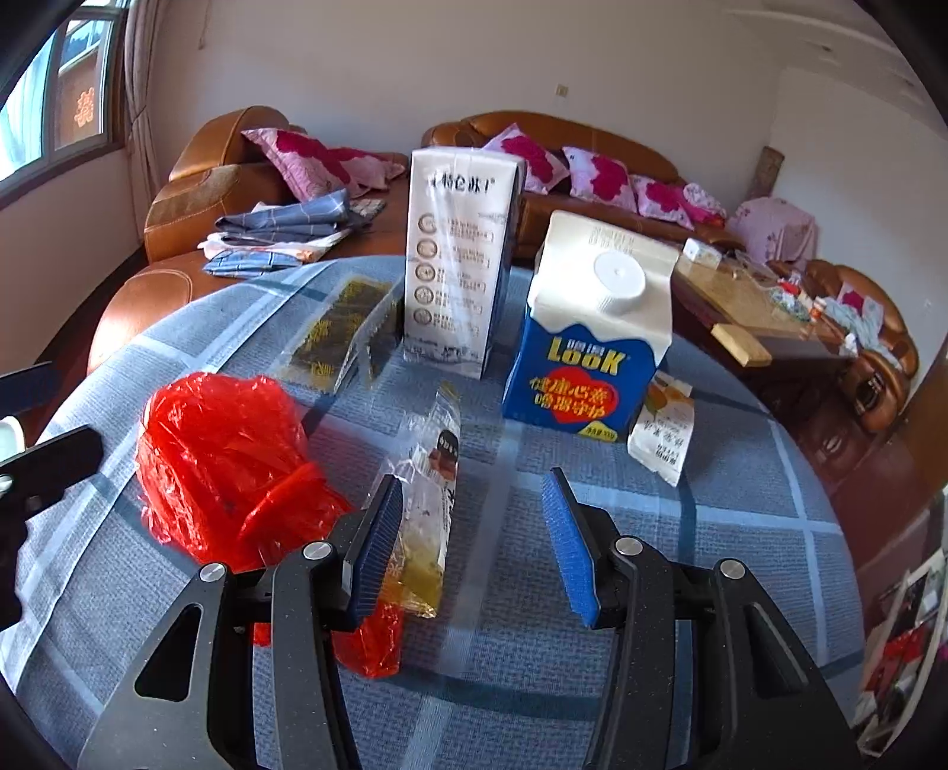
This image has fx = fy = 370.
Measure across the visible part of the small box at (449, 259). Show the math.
Real size ≈ 5.5 cm
Endpoints: (406, 252), (509, 269)
Size in the image = √((509 - 406)² + (269 - 252)²) = 104 px
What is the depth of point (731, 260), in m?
1.243
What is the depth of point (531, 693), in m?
0.101
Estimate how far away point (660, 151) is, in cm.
224.7
